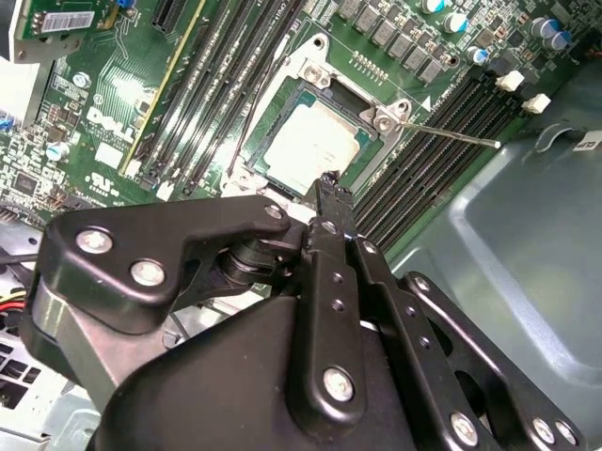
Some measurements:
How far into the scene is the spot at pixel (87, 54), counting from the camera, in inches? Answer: 7.3 inches
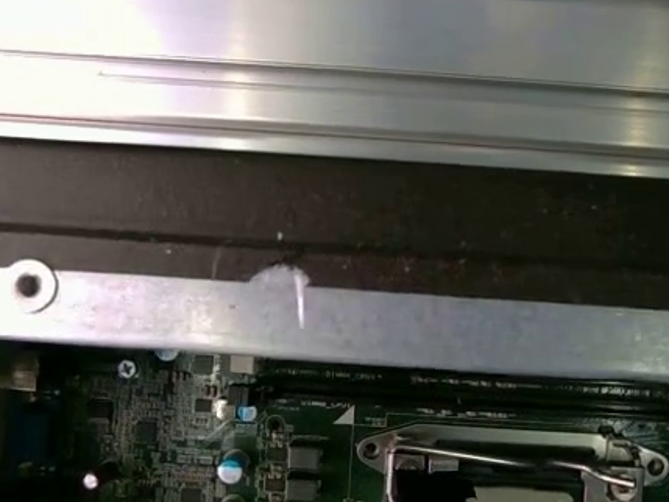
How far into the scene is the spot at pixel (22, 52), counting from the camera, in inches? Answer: 9.7 inches
